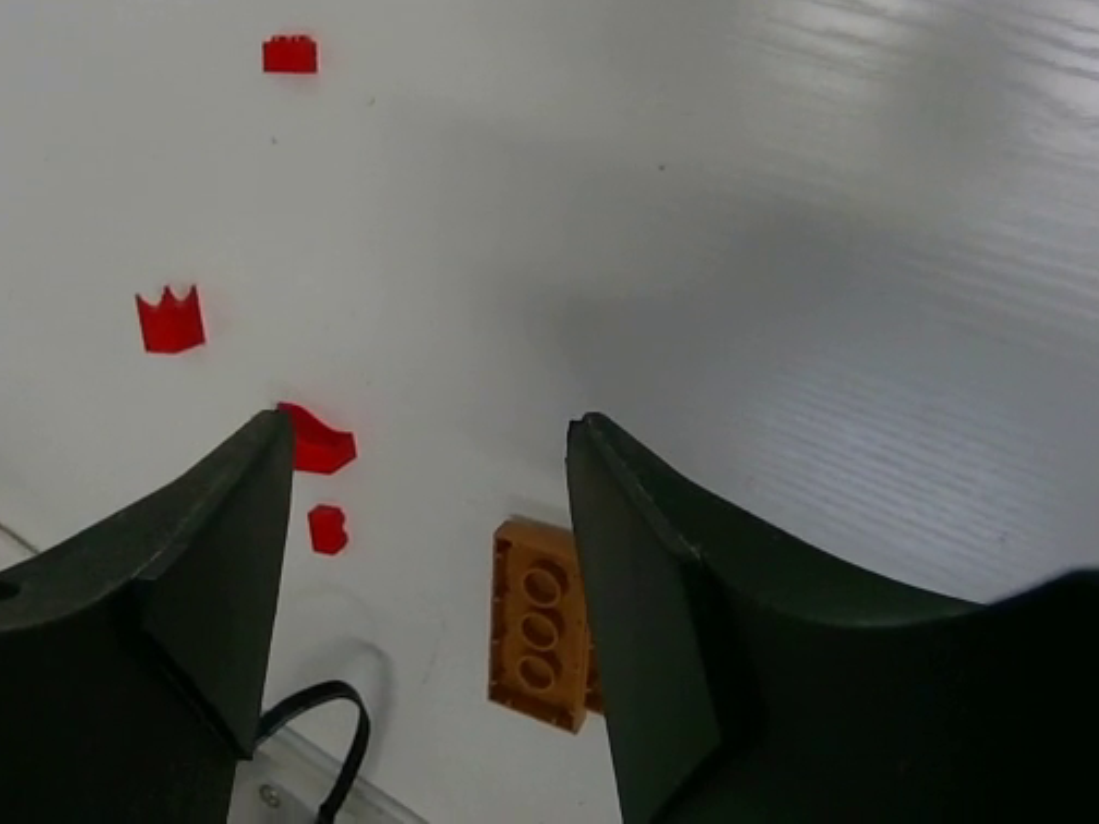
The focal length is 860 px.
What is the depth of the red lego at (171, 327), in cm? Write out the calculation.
Actual size ≈ 2.4 cm
Edge pixels: (165, 289), (176, 351)
Size in pixels = √((176 − 165)² + (351 − 289)²) = 63 px
Depth = focal length × actual size ÷ size in pixels = 860 × 2.4 ÷ 63 = 32.8 cm
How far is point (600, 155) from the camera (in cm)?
23.0
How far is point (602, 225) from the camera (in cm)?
23.5
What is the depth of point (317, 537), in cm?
31.1
